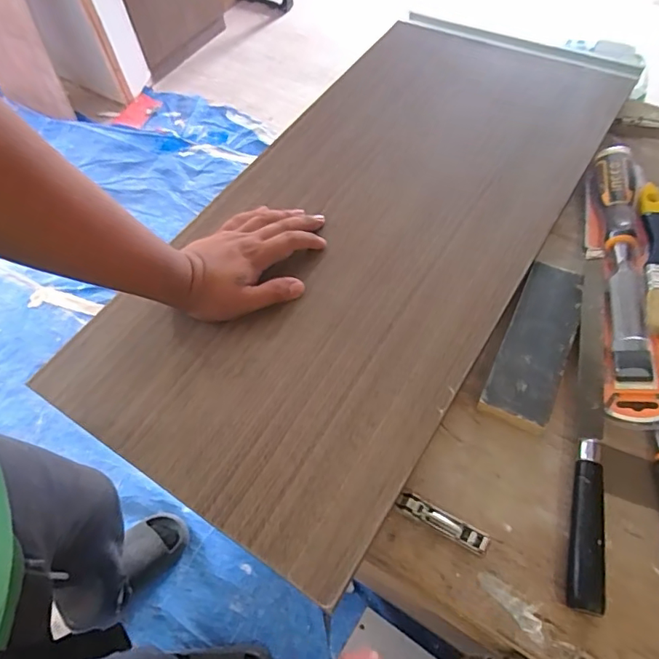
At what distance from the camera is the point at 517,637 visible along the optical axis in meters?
0.37

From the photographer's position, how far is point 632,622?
1.212 feet

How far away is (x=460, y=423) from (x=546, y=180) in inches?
12.09

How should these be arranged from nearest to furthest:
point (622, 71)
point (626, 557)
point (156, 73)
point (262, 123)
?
1. point (626, 557)
2. point (622, 71)
3. point (262, 123)
4. point (156, 73)

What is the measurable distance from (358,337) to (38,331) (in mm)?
1304

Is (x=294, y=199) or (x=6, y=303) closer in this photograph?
(x=294, y=199)

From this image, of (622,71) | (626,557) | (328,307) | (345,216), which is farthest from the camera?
(622,71)

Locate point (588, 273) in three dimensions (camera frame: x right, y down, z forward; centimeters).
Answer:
(26.0, -5.7, 50.7)

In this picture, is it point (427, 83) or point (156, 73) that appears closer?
point (427, 83)

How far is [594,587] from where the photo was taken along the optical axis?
1.196 feet

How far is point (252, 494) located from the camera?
407mm

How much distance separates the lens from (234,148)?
1779mm

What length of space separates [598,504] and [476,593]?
11.6cm

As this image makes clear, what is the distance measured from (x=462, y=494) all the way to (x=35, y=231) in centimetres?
38.1

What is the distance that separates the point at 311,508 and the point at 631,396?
0.940ft

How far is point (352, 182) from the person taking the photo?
0.60 metres

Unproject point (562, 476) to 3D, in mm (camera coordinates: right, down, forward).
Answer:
(195, 123, 423)

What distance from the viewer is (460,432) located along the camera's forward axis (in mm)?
450

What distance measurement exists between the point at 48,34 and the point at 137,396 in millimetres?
1929

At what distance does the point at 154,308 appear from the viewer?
0.51 m

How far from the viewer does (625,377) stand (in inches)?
17.31

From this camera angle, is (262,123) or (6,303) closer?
(6,303)

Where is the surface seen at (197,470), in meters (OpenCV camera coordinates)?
(-0.110, 0.117, 0.420)
